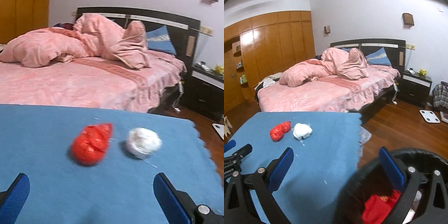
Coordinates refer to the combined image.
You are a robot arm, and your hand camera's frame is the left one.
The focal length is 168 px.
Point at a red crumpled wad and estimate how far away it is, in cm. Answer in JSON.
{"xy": [92, 145], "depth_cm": 23.7}
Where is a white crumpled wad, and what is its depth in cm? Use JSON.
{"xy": [144, 142], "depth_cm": 25.3}
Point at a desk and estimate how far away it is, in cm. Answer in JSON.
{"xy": [36, 149], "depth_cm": 27.4}
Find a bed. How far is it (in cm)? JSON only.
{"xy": [63, 83], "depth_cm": 65.3}
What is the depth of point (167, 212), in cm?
8.3
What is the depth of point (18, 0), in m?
2.129
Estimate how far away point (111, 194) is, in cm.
21.1
